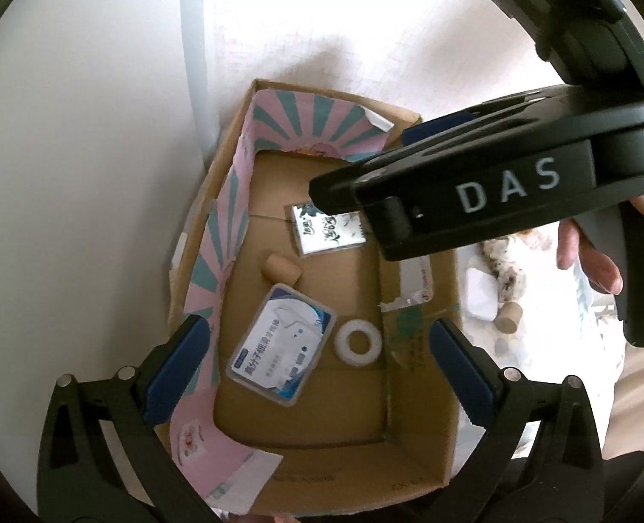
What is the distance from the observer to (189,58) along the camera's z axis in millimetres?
165

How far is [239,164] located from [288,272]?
0.101 meters

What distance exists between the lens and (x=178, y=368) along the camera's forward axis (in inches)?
3.01

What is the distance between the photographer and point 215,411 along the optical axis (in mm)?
181

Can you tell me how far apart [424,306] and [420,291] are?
0.045 feet

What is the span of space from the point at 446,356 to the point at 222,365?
178 mm

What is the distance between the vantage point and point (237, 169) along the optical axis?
0.634 feet

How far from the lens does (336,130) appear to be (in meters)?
0.250

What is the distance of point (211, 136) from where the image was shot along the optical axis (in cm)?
24.1

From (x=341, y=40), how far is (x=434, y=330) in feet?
0.801

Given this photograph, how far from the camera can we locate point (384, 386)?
0.215m

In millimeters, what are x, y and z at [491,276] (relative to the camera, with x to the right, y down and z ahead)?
(223, 19, 292)

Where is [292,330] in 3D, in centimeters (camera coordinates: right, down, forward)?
(-2.4, 5.5, 20.2)

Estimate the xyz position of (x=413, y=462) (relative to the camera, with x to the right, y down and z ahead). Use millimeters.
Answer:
(74, 161, 153)

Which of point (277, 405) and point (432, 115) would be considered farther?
point (432, 115)

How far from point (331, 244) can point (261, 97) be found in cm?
15.8

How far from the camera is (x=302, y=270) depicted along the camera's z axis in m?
0.240

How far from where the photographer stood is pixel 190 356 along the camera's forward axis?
86 mm

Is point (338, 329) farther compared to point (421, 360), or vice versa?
point (338, 329)

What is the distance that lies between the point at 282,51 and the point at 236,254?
200 mm
